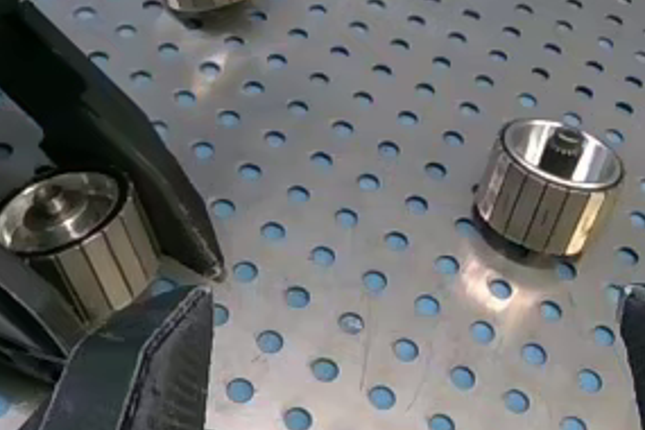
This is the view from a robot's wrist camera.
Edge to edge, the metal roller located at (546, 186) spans 3.2 cm.
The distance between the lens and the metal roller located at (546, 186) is 22.7 cm.
